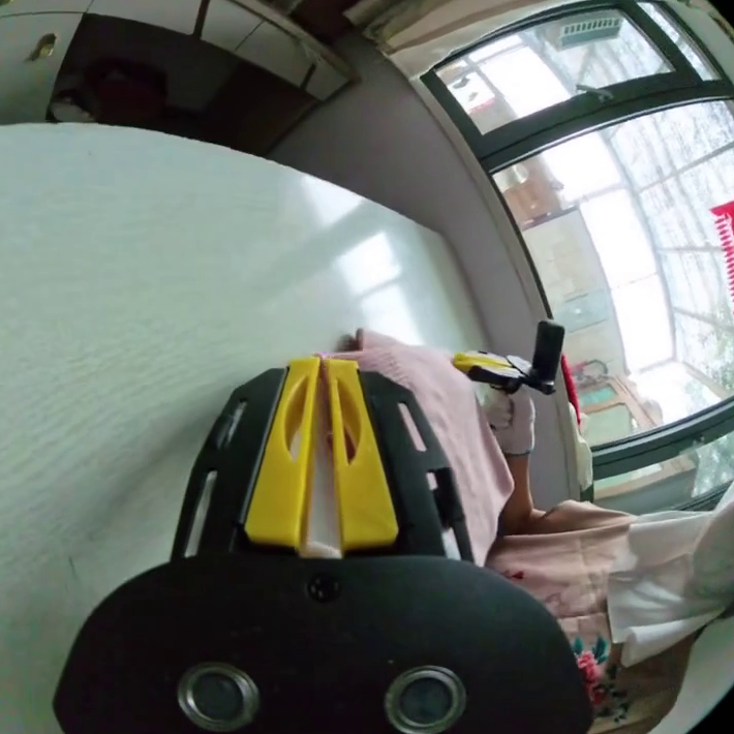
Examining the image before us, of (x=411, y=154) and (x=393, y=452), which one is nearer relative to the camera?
(x=393, y=452)

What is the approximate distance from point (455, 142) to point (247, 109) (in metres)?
0.824

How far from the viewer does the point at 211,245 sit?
0.474ft

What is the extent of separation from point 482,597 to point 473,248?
849 millimetres

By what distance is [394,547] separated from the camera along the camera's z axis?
6.2 centimetres

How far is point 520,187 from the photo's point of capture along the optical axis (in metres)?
0.894

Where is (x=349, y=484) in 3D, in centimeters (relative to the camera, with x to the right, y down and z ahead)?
(-0.4, 3.1, 7.2)

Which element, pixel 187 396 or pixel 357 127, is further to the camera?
pixel 357 127

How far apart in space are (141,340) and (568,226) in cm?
127.9

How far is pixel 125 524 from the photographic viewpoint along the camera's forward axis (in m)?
0.075

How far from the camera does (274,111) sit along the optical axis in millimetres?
775

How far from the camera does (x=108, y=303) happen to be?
9.0cm

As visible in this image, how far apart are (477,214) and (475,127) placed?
49.0 cm

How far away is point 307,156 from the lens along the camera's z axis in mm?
855

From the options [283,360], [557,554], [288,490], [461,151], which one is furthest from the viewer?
[461,151]

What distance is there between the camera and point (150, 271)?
110 millimetres

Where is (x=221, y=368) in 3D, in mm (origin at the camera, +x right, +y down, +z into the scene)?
(-72, 1, 132)

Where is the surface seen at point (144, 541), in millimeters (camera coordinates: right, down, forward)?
(-84, 69, 78)

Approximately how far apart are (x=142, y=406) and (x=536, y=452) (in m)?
1.078

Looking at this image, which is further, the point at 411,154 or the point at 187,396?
the point at 411,154

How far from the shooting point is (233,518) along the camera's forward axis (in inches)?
2.33

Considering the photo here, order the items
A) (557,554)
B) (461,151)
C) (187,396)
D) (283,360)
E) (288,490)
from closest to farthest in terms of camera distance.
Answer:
(288,490) < (187,396) < (283,360) < (557,554) < (461,151)

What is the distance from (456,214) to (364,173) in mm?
323
